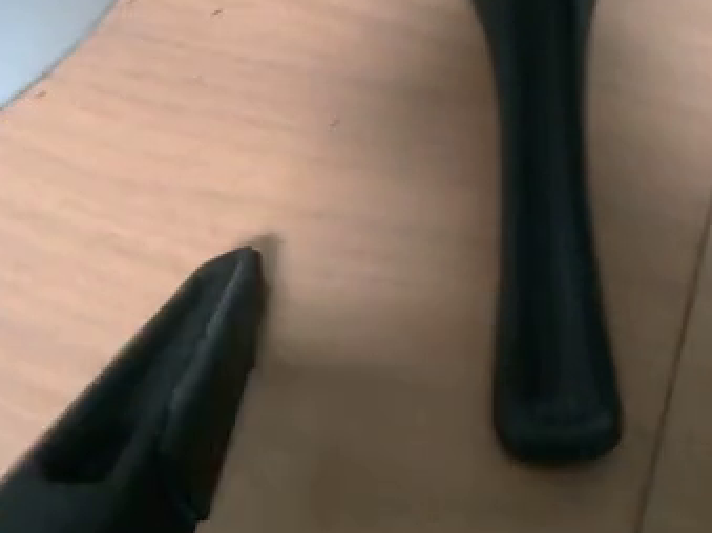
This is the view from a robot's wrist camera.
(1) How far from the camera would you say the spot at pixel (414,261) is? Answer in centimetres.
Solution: ~15.4 centimetres
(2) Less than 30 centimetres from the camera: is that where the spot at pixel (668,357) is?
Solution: yep
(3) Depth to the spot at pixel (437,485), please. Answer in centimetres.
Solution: ~14.3 centimetres
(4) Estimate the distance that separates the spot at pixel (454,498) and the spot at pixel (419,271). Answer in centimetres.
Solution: ~5.0 centimetres
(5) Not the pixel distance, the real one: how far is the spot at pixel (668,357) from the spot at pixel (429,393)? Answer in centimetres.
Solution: ~5.3 centimetres
